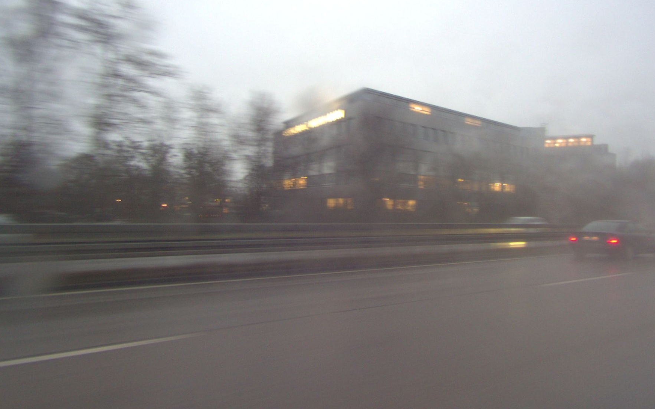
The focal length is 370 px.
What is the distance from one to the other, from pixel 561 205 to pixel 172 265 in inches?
480

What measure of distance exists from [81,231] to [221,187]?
1889 centimetres

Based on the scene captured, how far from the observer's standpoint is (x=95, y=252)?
25.6 ft

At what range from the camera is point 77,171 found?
883 inches

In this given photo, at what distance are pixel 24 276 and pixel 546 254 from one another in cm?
1432

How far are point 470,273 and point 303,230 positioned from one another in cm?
452

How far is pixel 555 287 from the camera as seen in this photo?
7459 mm

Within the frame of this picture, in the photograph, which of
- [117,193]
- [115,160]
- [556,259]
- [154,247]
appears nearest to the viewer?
[154,247]

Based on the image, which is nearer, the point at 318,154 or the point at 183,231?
the point at 183,231

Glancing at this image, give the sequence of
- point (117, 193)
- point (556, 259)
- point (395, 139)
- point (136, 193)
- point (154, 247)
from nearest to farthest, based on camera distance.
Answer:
point (154, 247) < point (556, 259) < point (136, 193) < point (117, 193) < point (395, 139)

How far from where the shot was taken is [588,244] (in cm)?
1167

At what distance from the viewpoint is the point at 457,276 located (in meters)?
8.36

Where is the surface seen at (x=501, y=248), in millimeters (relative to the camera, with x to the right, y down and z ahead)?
(7043, 1707, 14769)

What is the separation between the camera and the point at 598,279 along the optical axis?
8276 millimetres

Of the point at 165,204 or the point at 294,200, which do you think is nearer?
the point at 165,204

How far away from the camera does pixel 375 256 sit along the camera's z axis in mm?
11042

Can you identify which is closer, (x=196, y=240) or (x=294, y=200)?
(x=196, y=240)

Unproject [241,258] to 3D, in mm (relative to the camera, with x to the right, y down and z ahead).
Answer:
(-2402, 1439, 10186)

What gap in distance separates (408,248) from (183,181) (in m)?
19.0

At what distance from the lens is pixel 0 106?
28565mm

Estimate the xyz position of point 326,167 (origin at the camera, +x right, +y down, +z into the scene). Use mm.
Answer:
(-213, -6252, 63105)

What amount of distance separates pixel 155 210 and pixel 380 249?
17.2 m

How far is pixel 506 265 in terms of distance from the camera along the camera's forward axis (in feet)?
31.3
